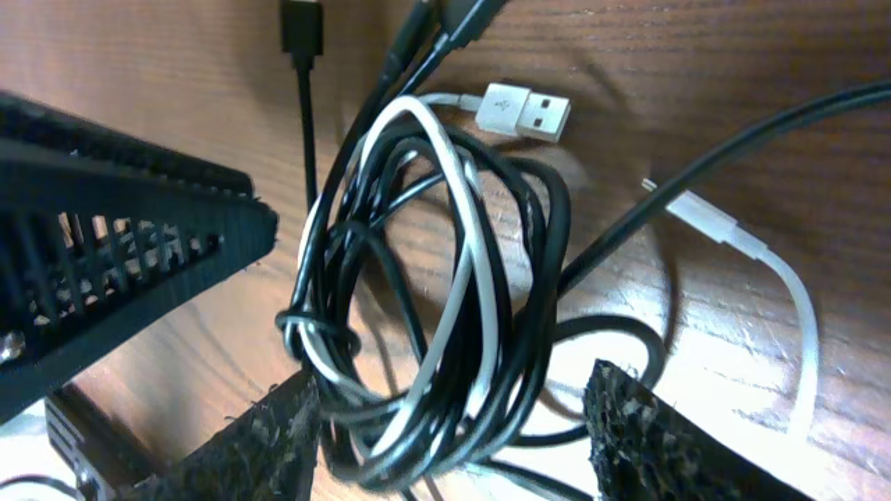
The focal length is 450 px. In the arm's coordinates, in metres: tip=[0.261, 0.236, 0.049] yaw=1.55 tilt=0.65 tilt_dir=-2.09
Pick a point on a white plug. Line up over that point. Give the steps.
White plug: pixel (518, 112)
Going straight down, the gripper lands at: (472, 391)
Offset right in the image ≈ -0.010 m, ignoring height (the point only appears right of the landing spot because of the viewpoint)
Offset up in the image ≈ 0.070 m
Image right, in the arm's axes = (cos(yaw), sin(yaw)) = (cos(1.55), sin(1.55)) = (0.021, 1.000)
Image up, in the arm's axes = (-sin(yaw), cos(yaw)) = (-1.000, 0.021)
Move = offset right × image right + offset up × image up = -0.010 × (0.021, 1.000) + 0.070 × (-1.000, 0.021) = (-0.070, -0.009) m
New position = tip + move = (0.261, 0.236) + (-0.070, -0.009) = (0.191, 0.227) m
Distance to move = √((-0.070)² + (-0.009)²) = 0.071 m
Lined up before moving (within 0.02 m)? 0.071 ≥ 0.02, so no
